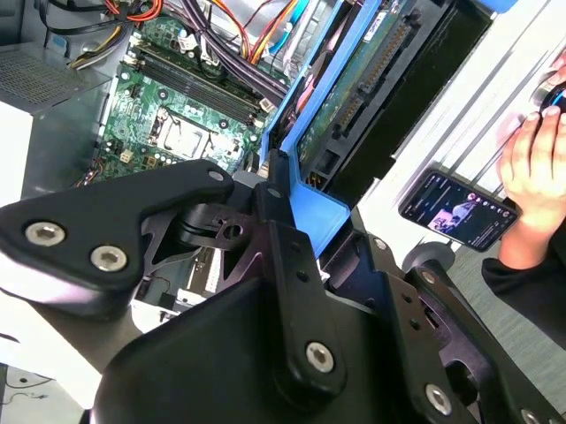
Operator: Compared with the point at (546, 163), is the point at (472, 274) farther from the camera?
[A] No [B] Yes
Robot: [B] Yes
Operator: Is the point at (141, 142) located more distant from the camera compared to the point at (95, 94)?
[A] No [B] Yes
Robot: [B] Yes
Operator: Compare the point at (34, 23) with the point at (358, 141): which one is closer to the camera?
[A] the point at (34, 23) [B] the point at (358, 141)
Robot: [B] the point at (358, 141)
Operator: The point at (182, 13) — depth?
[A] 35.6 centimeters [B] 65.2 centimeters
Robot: [A] 35.6 centimeters
